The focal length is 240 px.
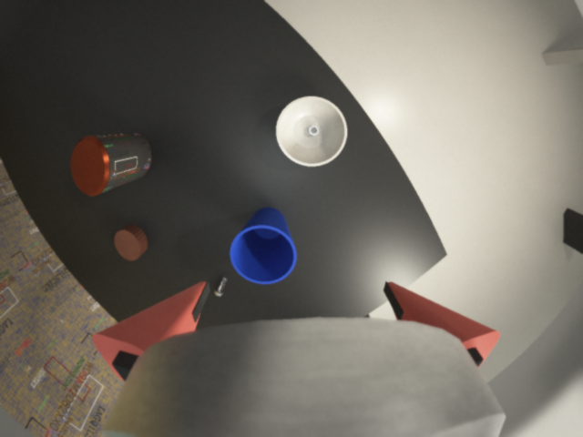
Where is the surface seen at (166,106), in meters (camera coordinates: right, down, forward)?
(-0.182, -0.163, 0.289)

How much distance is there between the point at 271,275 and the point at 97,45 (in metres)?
0.482

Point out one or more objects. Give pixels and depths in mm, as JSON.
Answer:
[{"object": "cup", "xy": [264, 248], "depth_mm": 334}, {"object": "can", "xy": [109, 161], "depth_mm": 212}, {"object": "cap", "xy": [130, 242], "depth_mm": 331}, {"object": "nut", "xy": [315, 127], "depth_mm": 299}, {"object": "bolt", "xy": [220, 287], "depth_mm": 378}, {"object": "bowl", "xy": [300, 136], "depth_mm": 309}]

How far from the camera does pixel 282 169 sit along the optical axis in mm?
328

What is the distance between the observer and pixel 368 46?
0.947 meters

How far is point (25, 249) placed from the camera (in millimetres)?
320

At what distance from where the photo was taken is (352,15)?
885 mm

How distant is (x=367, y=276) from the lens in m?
0.392

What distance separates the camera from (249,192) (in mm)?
337

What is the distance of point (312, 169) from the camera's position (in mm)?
329

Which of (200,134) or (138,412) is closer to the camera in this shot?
(138,412)

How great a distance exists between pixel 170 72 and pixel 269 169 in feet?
0.693

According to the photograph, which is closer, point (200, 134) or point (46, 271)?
point (200, 134)

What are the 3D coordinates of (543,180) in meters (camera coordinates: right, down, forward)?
(2.122, -0.318, 1.195)

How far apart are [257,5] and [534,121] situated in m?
2.103

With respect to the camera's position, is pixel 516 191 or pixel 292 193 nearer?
pixel 292 193

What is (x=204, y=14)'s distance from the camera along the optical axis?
9.55 inches

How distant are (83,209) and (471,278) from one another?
85.03 inches
